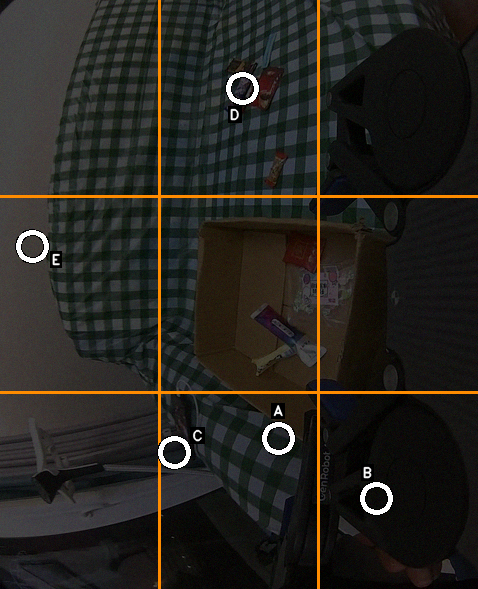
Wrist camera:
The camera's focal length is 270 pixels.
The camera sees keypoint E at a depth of 686mm.
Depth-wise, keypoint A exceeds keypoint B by 369mm.
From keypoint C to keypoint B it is 1045mm.
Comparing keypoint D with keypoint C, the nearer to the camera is keypoint D.
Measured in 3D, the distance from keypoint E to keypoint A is 892mm.
